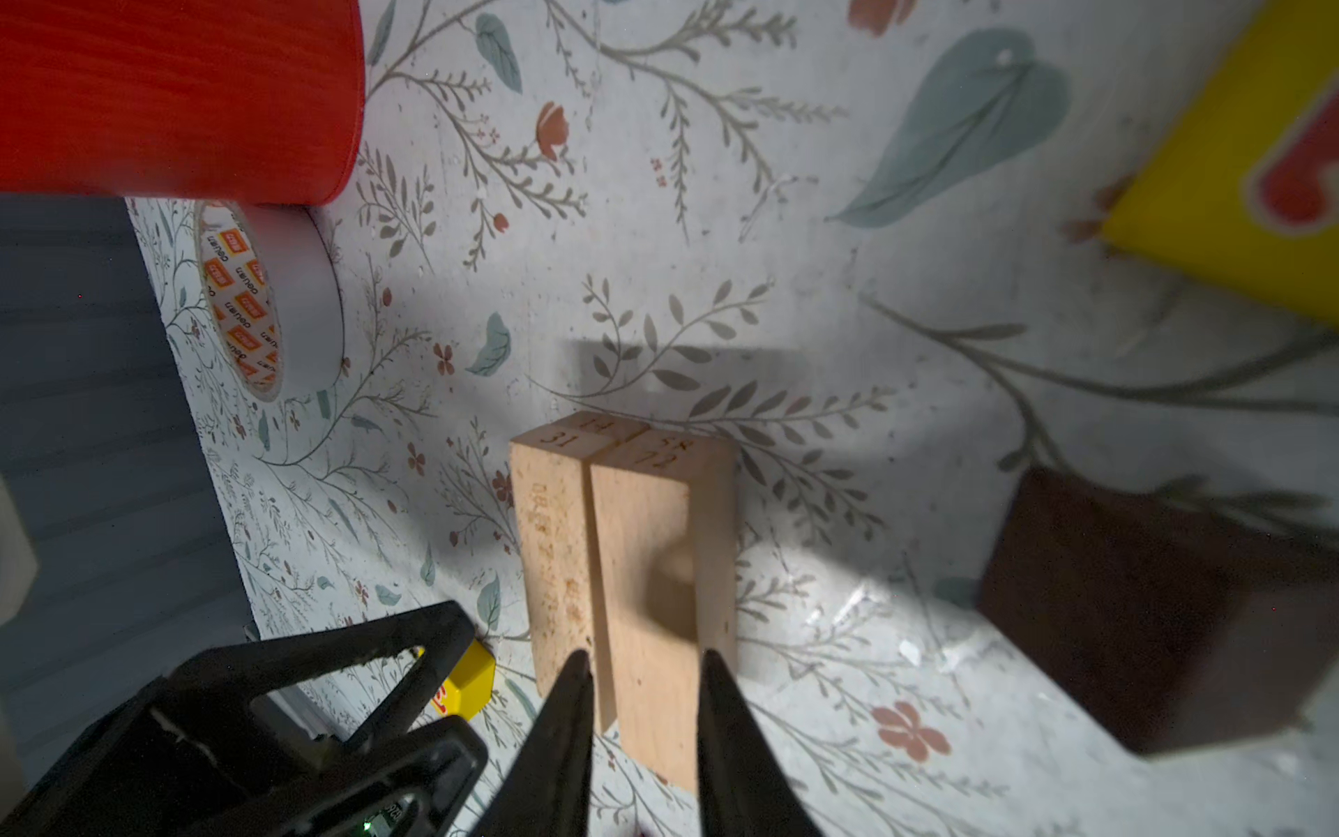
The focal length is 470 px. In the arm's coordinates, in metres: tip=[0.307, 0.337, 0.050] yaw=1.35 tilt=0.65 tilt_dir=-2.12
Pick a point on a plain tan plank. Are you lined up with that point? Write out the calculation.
Plain tan plank: pixel (662, 483)
Going straight down, the gripper lands at: (669, 644)
Gap right in the image: about -0.002 m
Gap up in the image: about 0.035 m
Image right, in the arm's axes = (cos(yaw), sin(yaw)) = (cos(1.35), sin(1.35)) = (0.219, 0.976)
Image up, in the arm's axes = (-sin(yaw), cos(yaw)) = (-0.976, 0.219)
Move = gap right * image right + gap up * image up = -0.002 * (0.219, 0.976) + 0.035 * (-0.976, 0.219) = (-0.035, 0.006) m
New position = tip + move = (0.307, 0.337) + (-0.035, 0.006) = (0.272, 0.343) m
Length of the move = sqrt((-0.035)^2 + 0.006^2) = 0.036 m
Lined up (within 0.02 m)? 0.036 >= 0.02, so no
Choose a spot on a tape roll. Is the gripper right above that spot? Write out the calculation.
Tape roll: pixel (267, 274)
Going straight down, the gripper lands at: (669, 644)
Gap right in the image: about -0.188 m
Gap up in the image: about 0.072 m
Image right, in the arm's axes = (cos(yaw), sin(yaw)) = (cos(1.35), sin(1.35)) = (0.219, 0.976)
Image up, in the arm's axes = (-sin(yaw), cos(yaw)) = (-0.976, 0.219)
Move = gap right * image right + gap up * image up = -0.188 * (0.219, 0.976) + 0.072 * (-0.976, 0.219) = (-0.111, -0.168) m
New position = tip + move = (0.307, 0.337) + (-0.111, -0.168) = (0.196, 0.169) m
Length of the move = sqrt((-0.111)^2 + (-0.168)^2) = 0.201 m
Lined up (within 0.02 m)? 0.201 >= 0.02, so no
